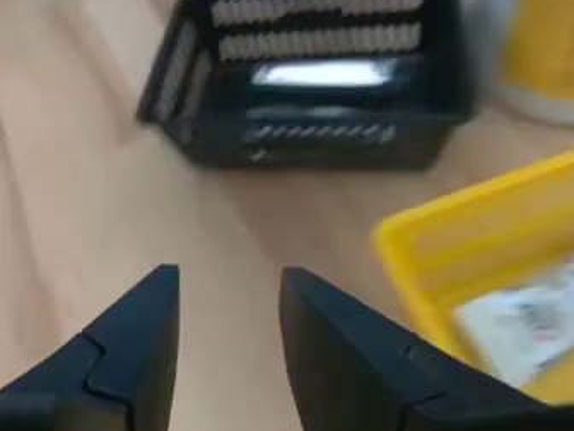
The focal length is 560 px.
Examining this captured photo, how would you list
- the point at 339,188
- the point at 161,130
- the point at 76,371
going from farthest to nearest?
the point at 339,188 > the point at 161,130 > the point at 76,371

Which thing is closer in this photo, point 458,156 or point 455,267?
point 455,267

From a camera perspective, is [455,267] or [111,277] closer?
[455,267]

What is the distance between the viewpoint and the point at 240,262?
277 mm

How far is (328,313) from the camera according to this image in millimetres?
86

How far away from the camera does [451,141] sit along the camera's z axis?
0.30m

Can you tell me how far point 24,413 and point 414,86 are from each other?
313 millimetres

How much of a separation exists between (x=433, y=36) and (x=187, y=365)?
0.22 m

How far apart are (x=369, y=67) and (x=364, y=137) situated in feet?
0.25

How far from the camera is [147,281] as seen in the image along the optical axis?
0.310 feet

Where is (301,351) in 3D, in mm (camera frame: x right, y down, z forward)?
(2, 22, 94)

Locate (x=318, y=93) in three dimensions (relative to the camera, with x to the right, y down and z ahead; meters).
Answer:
(0.017, -0.070, 0.324)

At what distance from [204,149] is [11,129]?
16.1cm

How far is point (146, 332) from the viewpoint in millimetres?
73

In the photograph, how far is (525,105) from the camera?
29.9 cm

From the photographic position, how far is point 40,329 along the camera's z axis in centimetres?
26.7

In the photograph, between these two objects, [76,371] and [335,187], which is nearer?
[76,371]

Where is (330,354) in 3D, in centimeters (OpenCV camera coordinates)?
(0.6, 2.0, 8.3)

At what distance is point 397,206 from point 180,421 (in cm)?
14.4

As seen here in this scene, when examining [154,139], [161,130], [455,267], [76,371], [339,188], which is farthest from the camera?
[154,139]

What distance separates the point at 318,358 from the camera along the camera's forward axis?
0.09 m

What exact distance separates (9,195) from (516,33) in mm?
288

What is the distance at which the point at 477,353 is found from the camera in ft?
0.78
